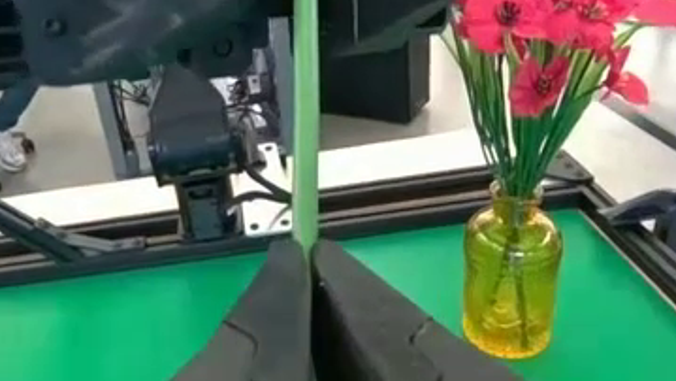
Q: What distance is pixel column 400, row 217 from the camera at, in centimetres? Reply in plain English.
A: Pixel column 400, row 217 lies at roughly 62.5 centimetres from the camera.
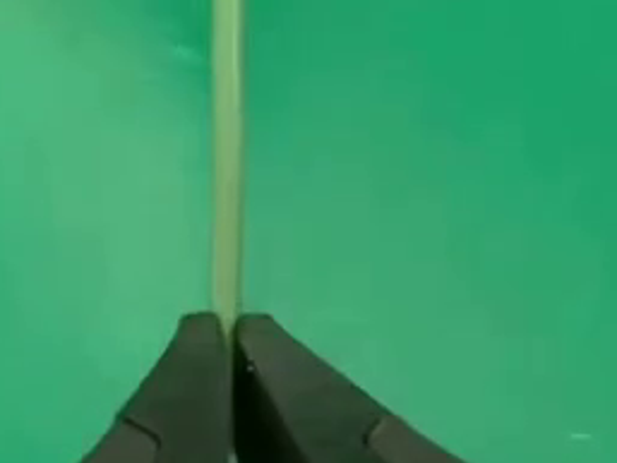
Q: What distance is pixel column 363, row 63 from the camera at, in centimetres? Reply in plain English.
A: Pixel column 363, row 63 lies at roughly 18.4 centimetres from the camera.
